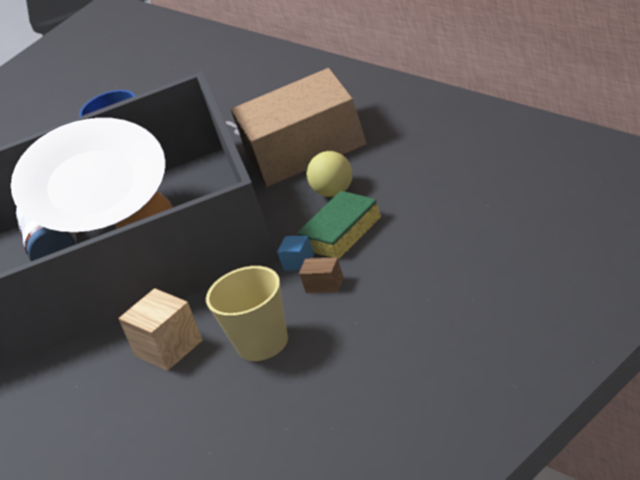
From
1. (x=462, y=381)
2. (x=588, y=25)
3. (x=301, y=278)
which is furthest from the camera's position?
(x=588, y=25)

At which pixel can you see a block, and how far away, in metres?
[160, 329], 2.247 metres

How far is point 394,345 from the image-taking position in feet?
7.201

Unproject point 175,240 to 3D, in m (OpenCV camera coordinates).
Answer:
(-0.172, 0.001, 2.334)

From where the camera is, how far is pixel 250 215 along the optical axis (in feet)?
7.685

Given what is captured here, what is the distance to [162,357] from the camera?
2.260 m

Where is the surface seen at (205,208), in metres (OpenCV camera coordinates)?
(-0.136, -0.037, 2.322)

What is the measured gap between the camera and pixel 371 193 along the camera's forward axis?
2.449 m

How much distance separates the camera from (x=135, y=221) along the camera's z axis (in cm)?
243.1

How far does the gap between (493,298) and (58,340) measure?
538 millimetres

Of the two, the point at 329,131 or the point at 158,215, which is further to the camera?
the point at 329,131

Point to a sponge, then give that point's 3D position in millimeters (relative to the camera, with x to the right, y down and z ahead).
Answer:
(340, 224), at (25, -19, 2363)

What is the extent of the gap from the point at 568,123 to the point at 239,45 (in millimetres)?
597

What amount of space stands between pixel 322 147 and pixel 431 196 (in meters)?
0.188

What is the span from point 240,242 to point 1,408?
1.132ft

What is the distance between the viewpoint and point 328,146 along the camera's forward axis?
252.4 centimetres

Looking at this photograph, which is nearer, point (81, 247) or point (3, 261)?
point (81, 247)

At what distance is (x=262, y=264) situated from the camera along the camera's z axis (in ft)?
7.818

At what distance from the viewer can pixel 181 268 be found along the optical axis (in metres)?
2.357
